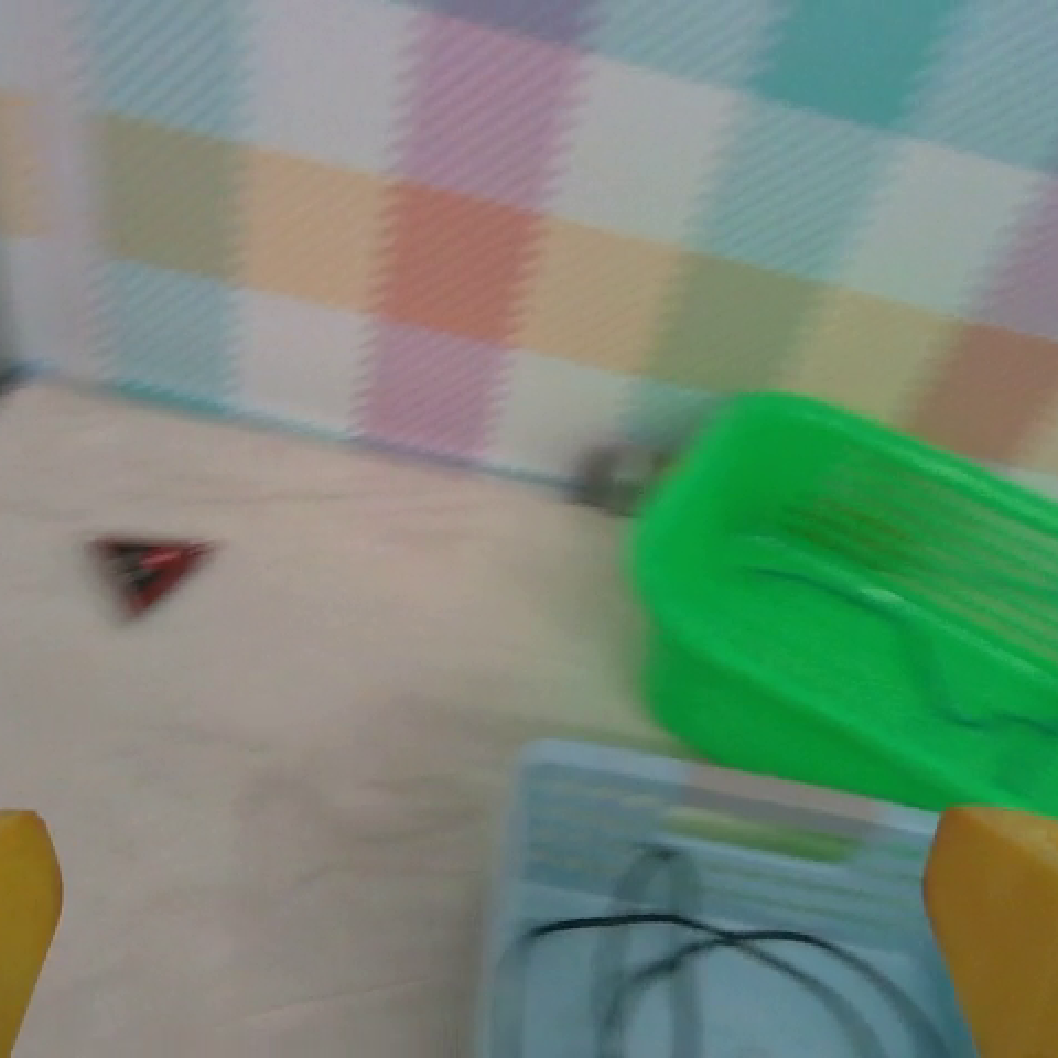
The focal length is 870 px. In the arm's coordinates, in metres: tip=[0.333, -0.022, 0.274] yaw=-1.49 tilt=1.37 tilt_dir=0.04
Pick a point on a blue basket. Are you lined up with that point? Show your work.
Blue basket: pixel (787, 854)
Going straight down, the gripper lands: below the image
Offset right in the image ≈ 0.166 m
Offset up in the image ≈ 0.138 m
Image right, in the arm's axes = (cos(yaw), sin(yaw)) = (cos(-1.49), sin(-1.49)) = (0.081, -0.997)
Image up, in the arm's axes = (-sin(yaw), cos(yaw)) = (0.997, 0.081)
Move = offset right × image right + offset up × image up = 0.166 × (0.081, -0.997) + 0.138 × (0.997, 0.081) = (0.151, -0.154) m
Target = tip + move = (0.333, -0.022) + (0.151, -0.154) = (0.484, -0.176) m
Distance to move = √(0.151² + (-0.154)²) = 0.216 m
Lined up (within 0.02 m)? 0.216 ≥ 0.02, so no
